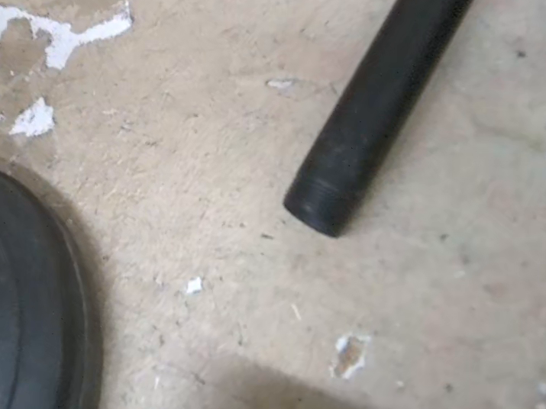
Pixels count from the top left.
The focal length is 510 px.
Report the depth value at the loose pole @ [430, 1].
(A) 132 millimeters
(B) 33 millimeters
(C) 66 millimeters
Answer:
A
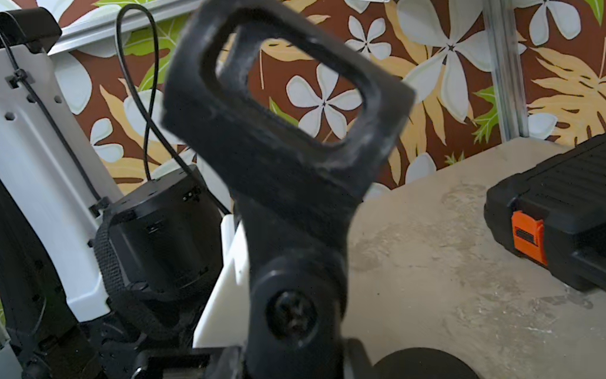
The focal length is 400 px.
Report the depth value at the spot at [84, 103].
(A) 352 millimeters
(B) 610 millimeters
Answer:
B
